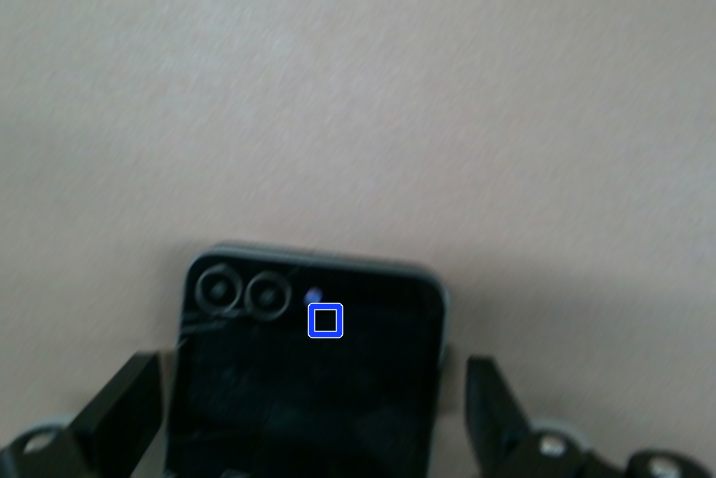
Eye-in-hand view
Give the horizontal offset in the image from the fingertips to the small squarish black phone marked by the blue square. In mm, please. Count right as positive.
3

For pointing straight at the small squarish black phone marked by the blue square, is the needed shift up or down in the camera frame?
up

